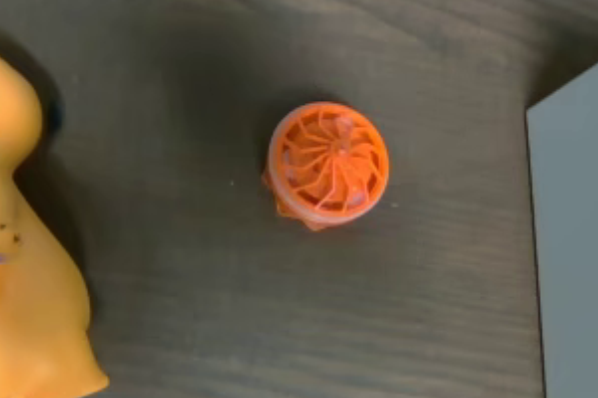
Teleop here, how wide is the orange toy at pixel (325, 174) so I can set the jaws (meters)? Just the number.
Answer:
0.051
